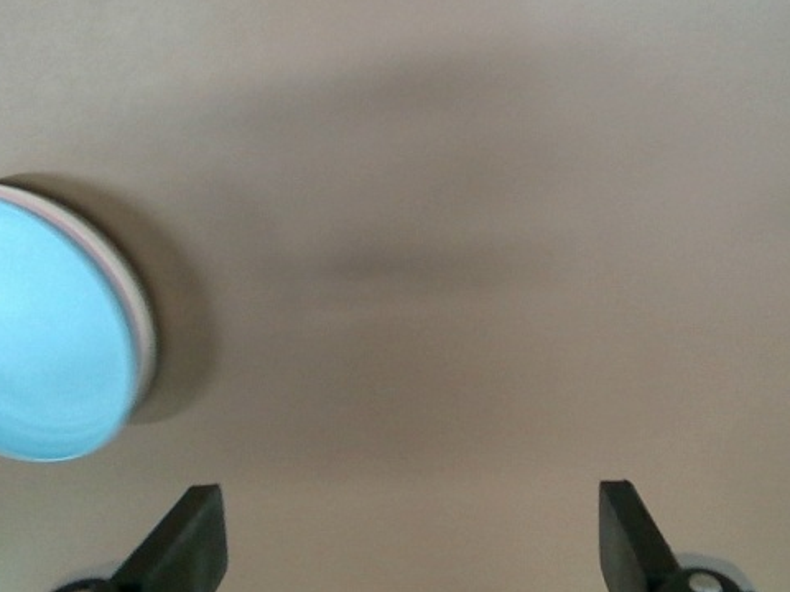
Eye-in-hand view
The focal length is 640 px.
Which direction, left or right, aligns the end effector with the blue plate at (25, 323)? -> Left.
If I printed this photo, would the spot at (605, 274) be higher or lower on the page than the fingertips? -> Higher.
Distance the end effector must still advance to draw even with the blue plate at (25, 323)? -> 278 millimeters.
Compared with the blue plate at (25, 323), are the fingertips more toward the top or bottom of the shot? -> Bottom.
